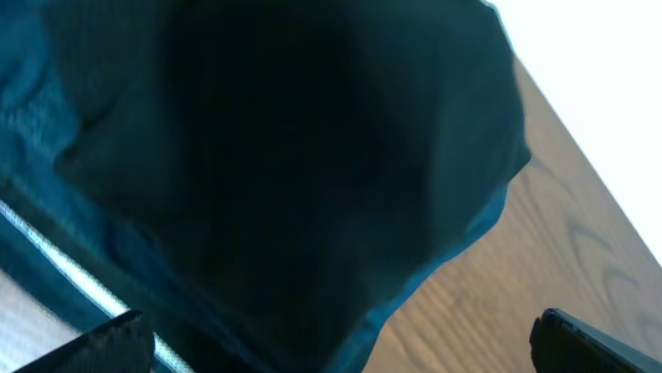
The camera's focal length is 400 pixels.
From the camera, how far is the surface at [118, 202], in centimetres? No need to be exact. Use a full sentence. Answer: The camera is separated from the surface at [118, 202] by 15 centimeters.
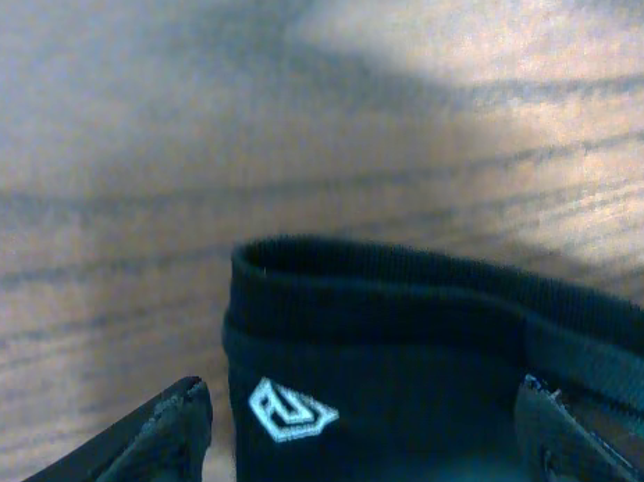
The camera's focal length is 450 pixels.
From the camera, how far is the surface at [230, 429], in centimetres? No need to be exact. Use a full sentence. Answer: The camera is separated from the surface at [230, 429] by 11 centimeters.
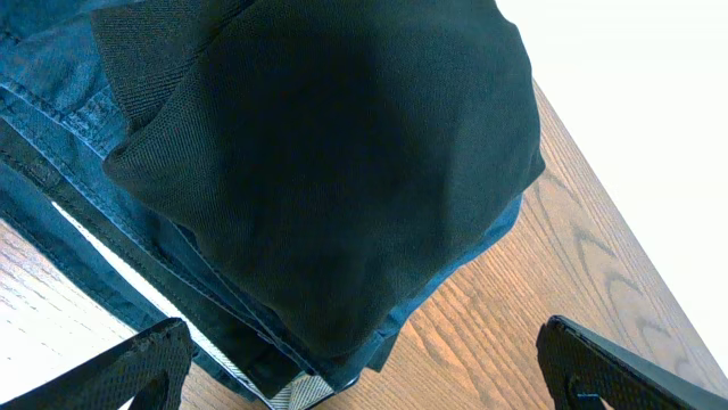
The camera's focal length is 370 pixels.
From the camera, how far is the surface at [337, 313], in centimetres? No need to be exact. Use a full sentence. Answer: The camera is separated from the surface at [337, 313] by 18 centimeters.
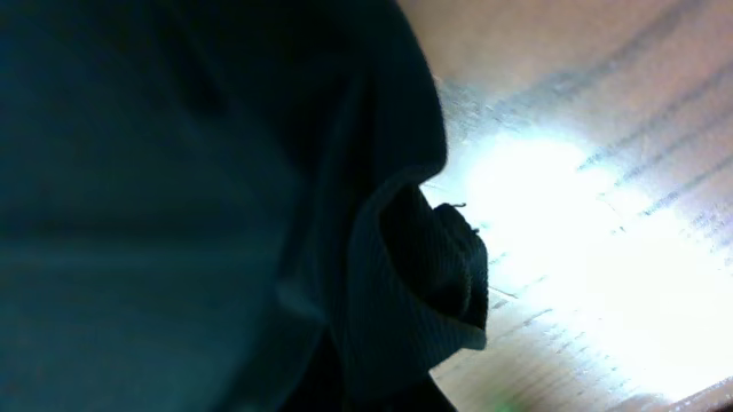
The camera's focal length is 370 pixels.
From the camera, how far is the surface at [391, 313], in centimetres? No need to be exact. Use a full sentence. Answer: The camera is separated from the surface at [391, 313] by 7 centimeters.
